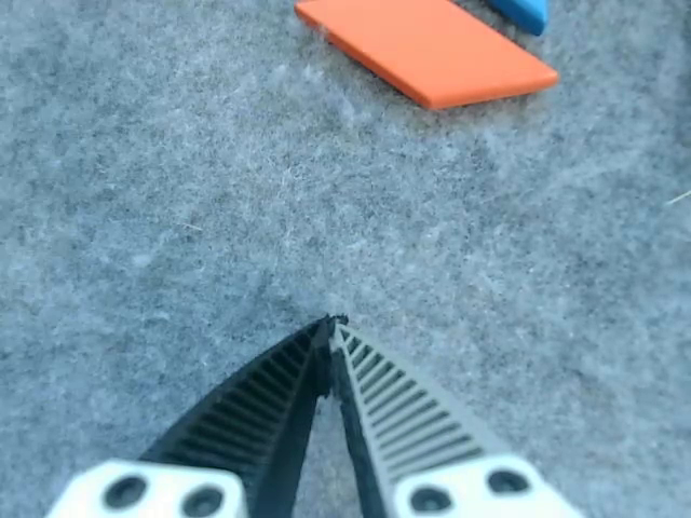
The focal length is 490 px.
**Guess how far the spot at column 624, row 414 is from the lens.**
12.8 centimeters.

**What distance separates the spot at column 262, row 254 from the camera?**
14.2 centimeters.

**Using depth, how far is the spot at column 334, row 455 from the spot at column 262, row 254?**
6.0 centimeters.

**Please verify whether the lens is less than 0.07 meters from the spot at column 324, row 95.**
Nope.

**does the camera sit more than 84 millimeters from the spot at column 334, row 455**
Yep.

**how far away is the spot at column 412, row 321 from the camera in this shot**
13.6 centimeters.

